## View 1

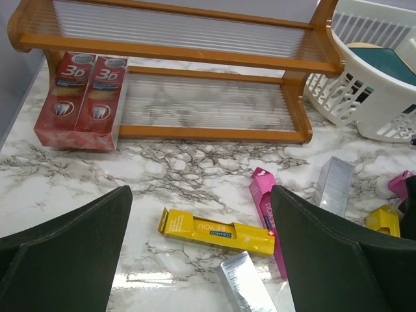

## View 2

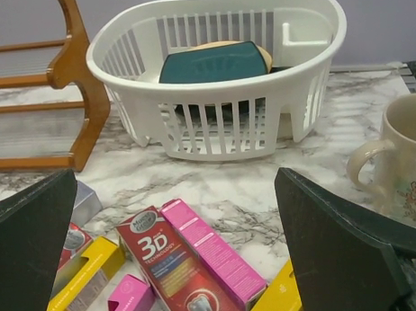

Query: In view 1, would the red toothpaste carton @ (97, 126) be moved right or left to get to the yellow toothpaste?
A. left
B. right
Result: B
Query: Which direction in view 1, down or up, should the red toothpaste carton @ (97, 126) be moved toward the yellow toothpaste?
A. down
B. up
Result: A
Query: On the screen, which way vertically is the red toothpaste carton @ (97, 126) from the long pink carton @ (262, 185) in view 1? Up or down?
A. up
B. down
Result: A
